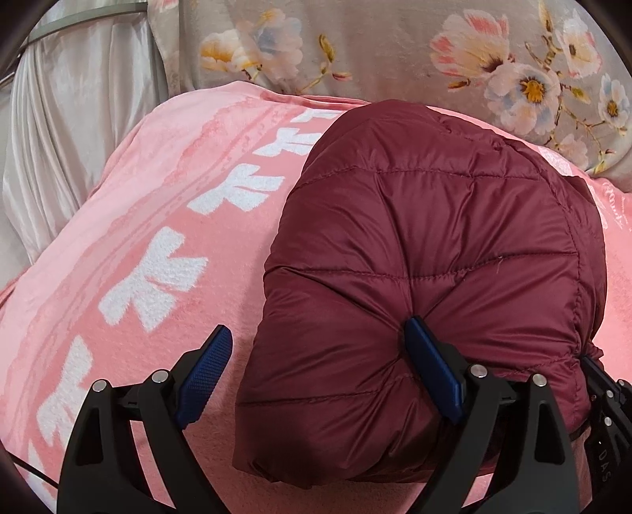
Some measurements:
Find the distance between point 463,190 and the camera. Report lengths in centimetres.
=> That's 11.2 centimetres.
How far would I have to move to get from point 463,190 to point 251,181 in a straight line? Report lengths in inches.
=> It's about 9.5 inches.
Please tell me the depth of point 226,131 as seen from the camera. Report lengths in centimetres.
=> Roughly 36.9 centimetres.
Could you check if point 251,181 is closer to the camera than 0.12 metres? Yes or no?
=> No.
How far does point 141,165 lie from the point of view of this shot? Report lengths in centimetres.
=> 34.7 centimetres.
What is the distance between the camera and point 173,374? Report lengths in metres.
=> About 0.069 metres.
